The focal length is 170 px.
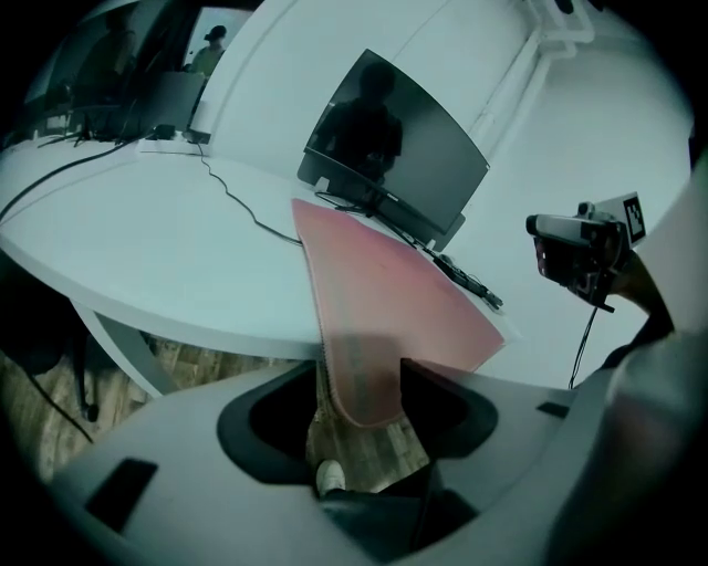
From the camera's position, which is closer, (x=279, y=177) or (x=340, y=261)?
(x=340, y=261)

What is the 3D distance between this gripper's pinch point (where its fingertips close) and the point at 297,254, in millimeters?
118

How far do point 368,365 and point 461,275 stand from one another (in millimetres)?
576

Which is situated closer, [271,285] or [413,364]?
[413,364]

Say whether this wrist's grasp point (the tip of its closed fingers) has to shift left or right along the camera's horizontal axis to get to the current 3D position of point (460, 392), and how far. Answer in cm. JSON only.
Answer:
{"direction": "right", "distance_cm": 2.7}

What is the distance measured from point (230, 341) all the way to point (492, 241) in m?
1.152

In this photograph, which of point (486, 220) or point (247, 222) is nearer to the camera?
point (247, 222)

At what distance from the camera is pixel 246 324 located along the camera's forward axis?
0.082 m

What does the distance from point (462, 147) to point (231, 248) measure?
2.407 ft

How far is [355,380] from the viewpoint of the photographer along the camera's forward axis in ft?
0.305

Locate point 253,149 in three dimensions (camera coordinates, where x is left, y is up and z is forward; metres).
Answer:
(0.361, 0.461, 0.434)

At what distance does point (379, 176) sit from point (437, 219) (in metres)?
0.296

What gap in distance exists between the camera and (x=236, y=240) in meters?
0.128

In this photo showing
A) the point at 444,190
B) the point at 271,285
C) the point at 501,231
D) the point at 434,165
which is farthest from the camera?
the point at 501,231

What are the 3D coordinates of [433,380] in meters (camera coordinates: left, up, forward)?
(-0.031, -0.041, 0.059)

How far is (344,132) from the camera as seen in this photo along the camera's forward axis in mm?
365

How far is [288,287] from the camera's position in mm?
129

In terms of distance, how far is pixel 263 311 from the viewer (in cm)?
9.5

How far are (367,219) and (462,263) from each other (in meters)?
0.739

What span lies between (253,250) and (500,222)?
1167 millimetres

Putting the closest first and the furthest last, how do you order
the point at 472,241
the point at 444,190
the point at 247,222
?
the point at 247,222 → the point at 444,190 → the point at 472,241

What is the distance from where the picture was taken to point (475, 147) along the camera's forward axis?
0.443m

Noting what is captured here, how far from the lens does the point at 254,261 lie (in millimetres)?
123

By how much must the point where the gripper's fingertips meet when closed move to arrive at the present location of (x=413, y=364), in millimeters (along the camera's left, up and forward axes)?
(-21, 10, -30)

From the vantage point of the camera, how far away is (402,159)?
44.3 centimetres

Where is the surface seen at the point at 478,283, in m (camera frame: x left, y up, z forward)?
(-0.495, -0.007, 0.600)

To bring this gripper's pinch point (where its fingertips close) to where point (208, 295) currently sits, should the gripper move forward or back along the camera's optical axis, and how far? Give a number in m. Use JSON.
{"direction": "back", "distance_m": 0.031}
